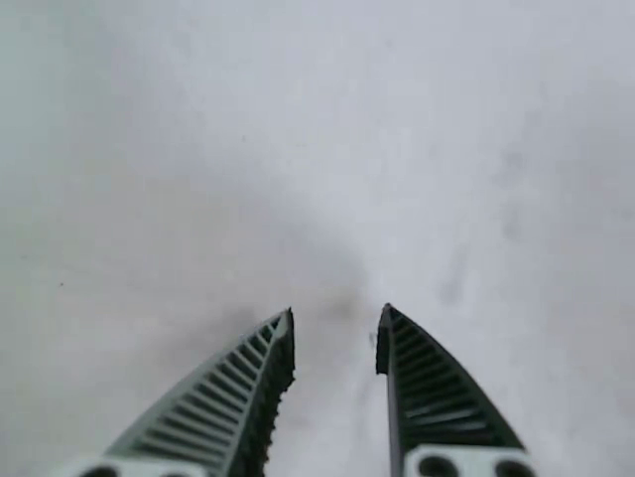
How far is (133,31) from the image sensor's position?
163mm

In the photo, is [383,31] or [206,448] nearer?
[206,448]

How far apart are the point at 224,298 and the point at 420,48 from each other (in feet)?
0.386

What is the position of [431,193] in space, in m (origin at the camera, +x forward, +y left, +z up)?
(0.168, -0.043, 0.017)

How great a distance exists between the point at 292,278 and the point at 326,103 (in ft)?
0.217

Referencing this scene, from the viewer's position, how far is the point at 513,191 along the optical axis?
17.0cm

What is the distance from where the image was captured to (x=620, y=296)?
173mm

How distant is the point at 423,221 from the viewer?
0.553 ft

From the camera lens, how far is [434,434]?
0.283 ft

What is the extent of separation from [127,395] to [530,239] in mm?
163

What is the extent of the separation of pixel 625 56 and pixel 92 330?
0.225 m

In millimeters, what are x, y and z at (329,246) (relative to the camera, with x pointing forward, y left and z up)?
(168, -5, -3)

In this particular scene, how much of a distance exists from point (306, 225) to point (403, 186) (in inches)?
1.55

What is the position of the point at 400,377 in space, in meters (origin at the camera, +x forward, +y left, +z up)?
(0.100, -0.019, -0.031)

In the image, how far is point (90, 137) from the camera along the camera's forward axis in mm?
164

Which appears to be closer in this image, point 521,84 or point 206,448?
point 206,448

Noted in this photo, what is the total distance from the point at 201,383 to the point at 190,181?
89 mm

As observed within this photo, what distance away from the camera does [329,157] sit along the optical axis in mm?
167

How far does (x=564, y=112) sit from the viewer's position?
169 mm

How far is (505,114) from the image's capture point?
0.551 ft

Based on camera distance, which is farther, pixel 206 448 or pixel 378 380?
pixel 378 380
